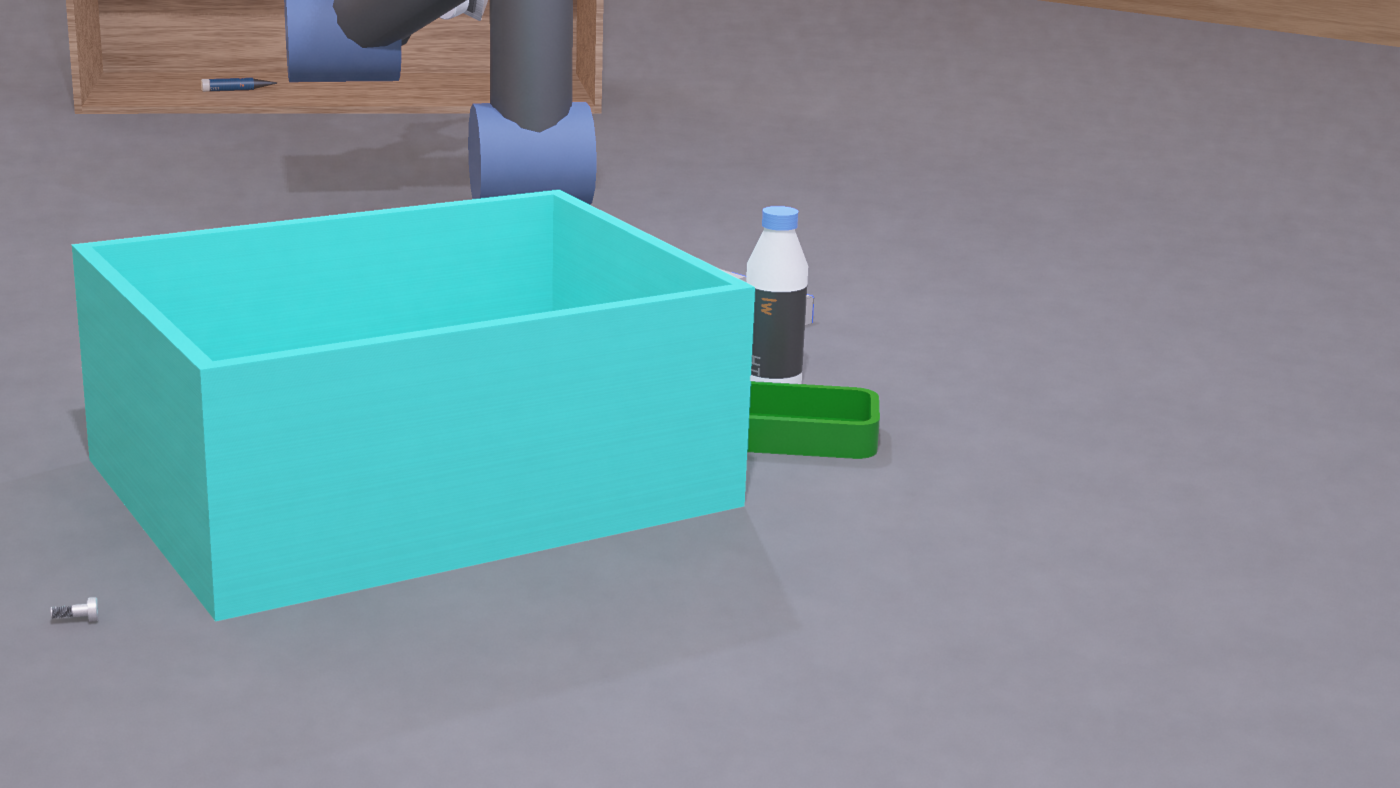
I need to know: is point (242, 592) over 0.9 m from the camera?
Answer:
yep
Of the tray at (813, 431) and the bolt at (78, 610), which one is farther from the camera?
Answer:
the tray
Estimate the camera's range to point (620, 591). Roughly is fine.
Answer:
roughly 1.3 m
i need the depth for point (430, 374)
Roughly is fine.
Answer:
roughly 1.2 m
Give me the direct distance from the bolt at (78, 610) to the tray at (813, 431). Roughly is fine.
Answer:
roughly 0.6 m
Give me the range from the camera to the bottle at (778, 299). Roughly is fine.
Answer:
roughly 1.6 m
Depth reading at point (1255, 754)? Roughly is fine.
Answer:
roughly 1.1 m
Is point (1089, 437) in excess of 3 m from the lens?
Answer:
nope
